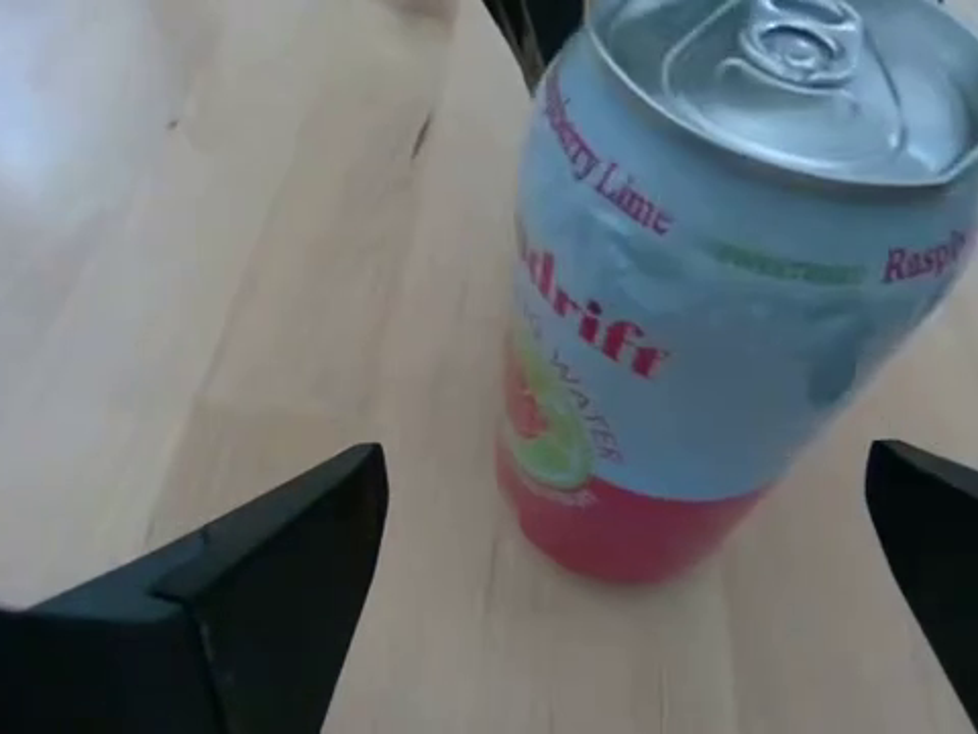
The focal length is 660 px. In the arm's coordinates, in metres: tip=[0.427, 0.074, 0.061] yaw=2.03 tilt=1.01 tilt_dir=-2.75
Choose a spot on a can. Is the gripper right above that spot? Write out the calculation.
Can: at (728, 286)
Where the gripper would land: (581, 589)
Offset right in the picture ≈ 0.008 m
Offset up in the picture ≈ 0.009 m
Picture right, in the arm's axes = (cos(yaw), sin(yaw)) = (cos(2.03), sin(2.03)) = (-0.443, 0.896)
Picture up, in the arm's axes = (-sin(yaw), cos(yaw)) = (-0.896, -0.443)
Move = offset right * picture right + offset up * picture up = 0.008 * (-0.443, 0.896) + 0.009 * (-0.896, -0.443) = (-0.012, 0.003) m
Goal = tip + move = (0.427, 0.074) + (-0.012, 0.003) = (0.415, 0.077) m
Length of the move = sqrt((-0.012)^2 + 0.003^2) = 0.012 m
Lined up (within 0.02 m)? 0.012 < 0.02, so yes
